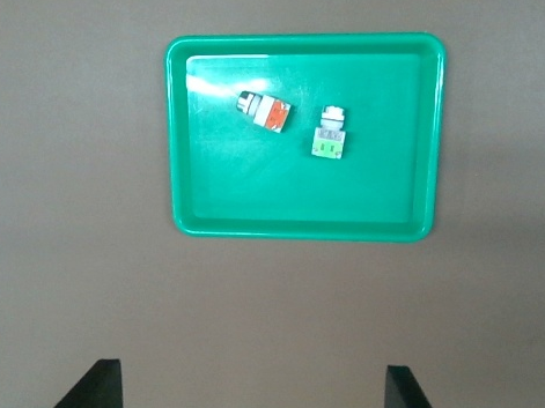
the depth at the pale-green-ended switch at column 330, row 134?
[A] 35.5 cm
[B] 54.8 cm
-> [B]
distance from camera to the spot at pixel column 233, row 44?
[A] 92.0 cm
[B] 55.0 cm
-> [B]
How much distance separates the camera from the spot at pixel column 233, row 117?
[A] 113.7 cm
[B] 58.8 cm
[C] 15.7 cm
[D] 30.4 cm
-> [B]
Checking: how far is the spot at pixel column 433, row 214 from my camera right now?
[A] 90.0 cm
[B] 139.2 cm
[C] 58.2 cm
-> [C]
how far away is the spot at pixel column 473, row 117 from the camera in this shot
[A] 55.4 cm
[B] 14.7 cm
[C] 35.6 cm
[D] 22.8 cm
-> [A]
